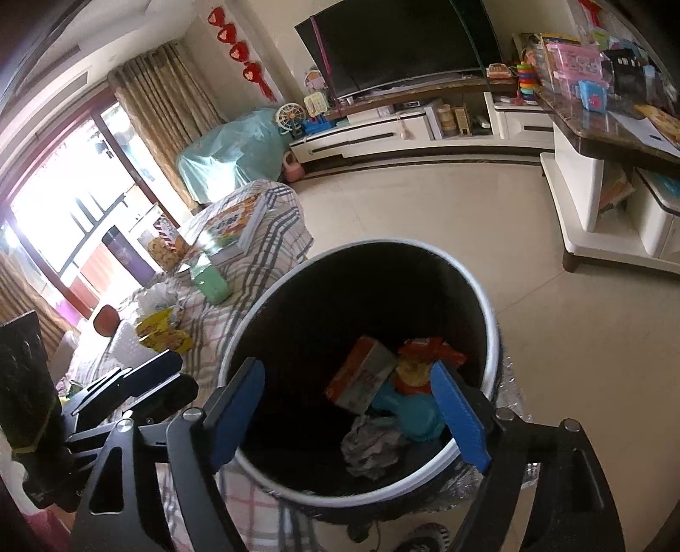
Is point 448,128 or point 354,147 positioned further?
point 354,147

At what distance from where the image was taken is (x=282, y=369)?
233 millimetres

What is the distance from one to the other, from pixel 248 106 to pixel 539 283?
264.4 centimetres

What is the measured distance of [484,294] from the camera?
0.133 m

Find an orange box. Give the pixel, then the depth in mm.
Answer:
[361,378], 273 mm

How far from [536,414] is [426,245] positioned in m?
0.541

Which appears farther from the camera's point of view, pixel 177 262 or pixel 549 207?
pixel 549 207

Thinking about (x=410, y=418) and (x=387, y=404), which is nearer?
(x=410, y=418)

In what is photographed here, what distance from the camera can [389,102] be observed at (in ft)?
4.018

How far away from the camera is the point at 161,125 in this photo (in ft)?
5.292

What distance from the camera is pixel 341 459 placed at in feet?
0.744

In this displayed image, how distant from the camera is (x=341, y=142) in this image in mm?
1576

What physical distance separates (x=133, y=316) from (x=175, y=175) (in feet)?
6.950

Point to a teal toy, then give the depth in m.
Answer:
(408,408), 0.234 m

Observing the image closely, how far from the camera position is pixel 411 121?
1232 mm

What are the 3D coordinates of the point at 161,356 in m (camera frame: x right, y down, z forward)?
(-0.135, 0.048, 0.154)

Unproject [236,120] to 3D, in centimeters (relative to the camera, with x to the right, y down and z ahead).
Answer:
(-97.7, -153.6, 183.1)

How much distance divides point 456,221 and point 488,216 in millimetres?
141

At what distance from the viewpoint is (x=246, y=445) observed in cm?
14.6

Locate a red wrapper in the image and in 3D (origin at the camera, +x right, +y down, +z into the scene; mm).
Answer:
(425, 356), at (80, 64, 246)
